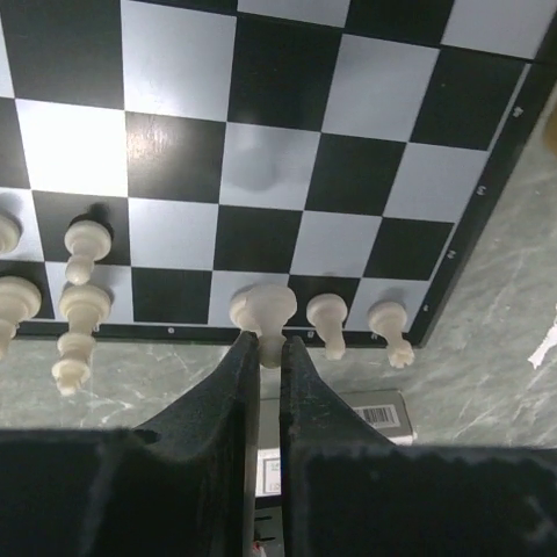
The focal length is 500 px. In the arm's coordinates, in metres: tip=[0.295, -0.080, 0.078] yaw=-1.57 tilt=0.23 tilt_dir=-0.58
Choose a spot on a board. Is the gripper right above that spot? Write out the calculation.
Board: pixel (281, 138)
Where the gripper would land: (262, 234)
Gap right in the picture ≈ 0.007 m
Gap up in the picture ≈ 0.039 m
Picture right, in the arm's axes = (cos(yaw), sin(yaw)) = (cos(-1.57), sin(-1.57)) = (0.001, -1.000)
Picture up, in the arm's axes = (-sin(yaw), cos(yaw)) = (1.000, 0.001)
Move = gap right × picture right + gap up × picture up = 0.007 × (0.001, -1.000) + 0.039 × (1.000, 0.001) = (0.039, -0.007) m
Target = tip + move = (0.295, -0.080) + (0.039, -0.007) = (0.334, -0.087) m
Distance to move = √(0.039² + (-0.007)²) = 0.040 m
Lined up (within 0.02 m)? 0.040 ≥ 0.02, so no
